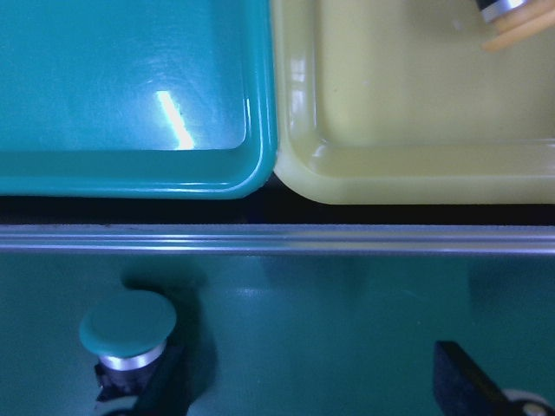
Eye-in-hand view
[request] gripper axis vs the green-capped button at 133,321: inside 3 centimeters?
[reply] No
